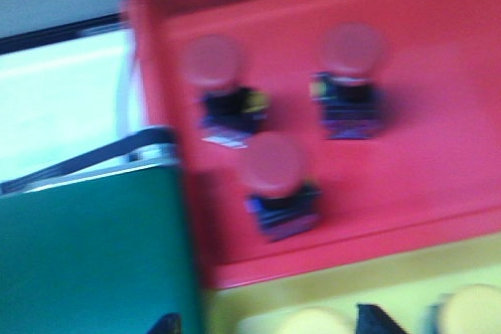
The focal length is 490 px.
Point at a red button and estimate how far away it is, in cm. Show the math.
Location: (272, 170)
Edges: (240, 165), (306, 165)
Span in pixels = 306 − 240 = 66 px
True span ≈ 3.4 cm
Distance from the camera = focal length × true span ÷ span in pixels = 490 × 3.4 ÷ 66 = 25.2 cm
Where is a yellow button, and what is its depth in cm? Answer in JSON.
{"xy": [484, 326], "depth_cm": 21.5}
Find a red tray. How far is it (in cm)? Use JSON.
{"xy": [478, 155], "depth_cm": 32.8}
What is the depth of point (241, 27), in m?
0.387
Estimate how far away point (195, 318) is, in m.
0.233
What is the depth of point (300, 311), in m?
0.223
